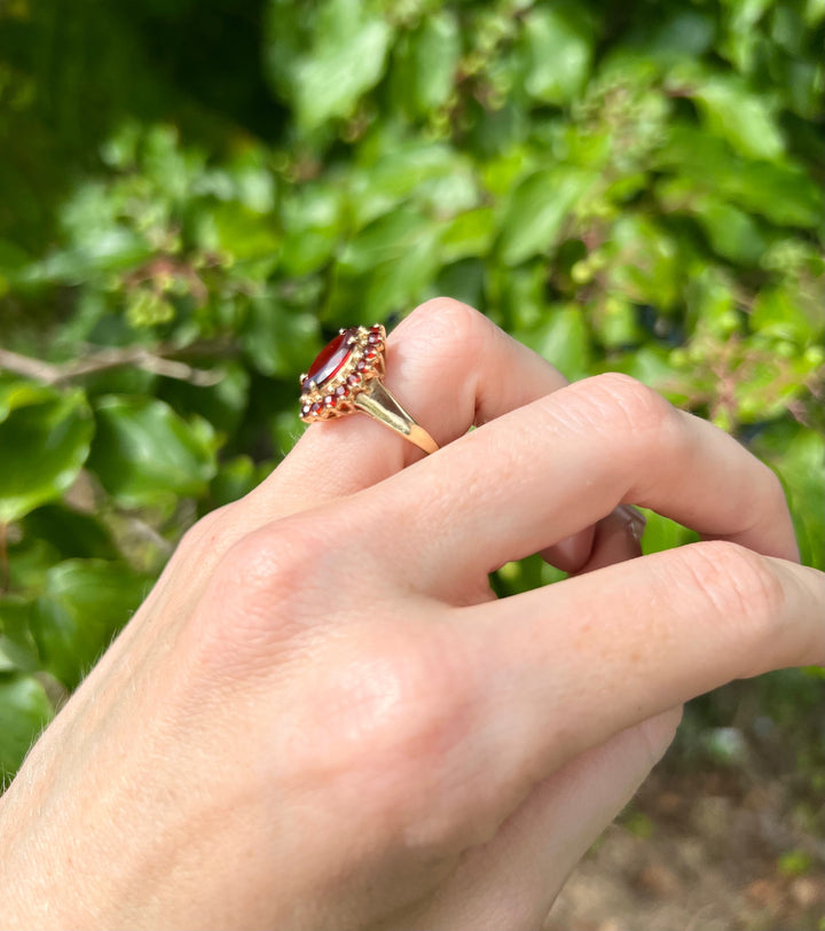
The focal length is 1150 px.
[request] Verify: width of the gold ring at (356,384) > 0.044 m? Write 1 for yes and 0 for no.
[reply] 0
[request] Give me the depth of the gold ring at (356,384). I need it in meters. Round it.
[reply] 0.14 m.
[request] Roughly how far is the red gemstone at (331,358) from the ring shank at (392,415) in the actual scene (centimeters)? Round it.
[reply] 1 cm.
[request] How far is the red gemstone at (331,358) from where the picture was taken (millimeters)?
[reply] 145 mm.
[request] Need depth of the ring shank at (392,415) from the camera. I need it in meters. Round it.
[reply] 0.14 m.
